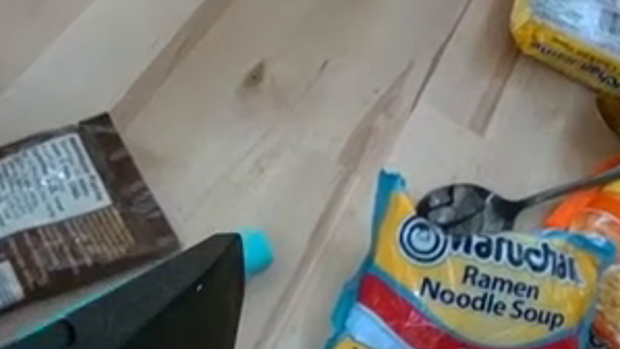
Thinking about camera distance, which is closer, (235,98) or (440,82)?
(235,98)

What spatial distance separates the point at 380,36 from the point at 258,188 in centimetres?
12.4

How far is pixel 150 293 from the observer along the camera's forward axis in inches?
3.36

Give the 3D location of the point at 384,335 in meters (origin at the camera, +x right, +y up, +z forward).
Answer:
(0.032, -0.066, 0.280)

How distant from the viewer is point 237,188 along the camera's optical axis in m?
0.341

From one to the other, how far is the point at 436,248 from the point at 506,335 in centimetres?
4.9

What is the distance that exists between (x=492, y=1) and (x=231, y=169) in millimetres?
212

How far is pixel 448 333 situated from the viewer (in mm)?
276

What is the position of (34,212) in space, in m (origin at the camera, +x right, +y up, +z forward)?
(-0.117, -0.016, 0.304)

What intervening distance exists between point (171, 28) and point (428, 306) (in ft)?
0.666

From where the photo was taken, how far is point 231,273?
10.3 cm

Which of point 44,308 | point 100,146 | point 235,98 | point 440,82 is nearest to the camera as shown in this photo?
point 44,308

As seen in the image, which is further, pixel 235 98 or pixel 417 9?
pixel 417 9

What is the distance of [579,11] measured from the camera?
1.277 ft

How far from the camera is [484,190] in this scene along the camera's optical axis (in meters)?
0.361

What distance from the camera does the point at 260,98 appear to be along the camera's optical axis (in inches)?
14.29

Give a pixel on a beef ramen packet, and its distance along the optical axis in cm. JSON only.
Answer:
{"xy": [467, 333], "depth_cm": 27.7}

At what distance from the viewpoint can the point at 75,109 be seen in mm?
339
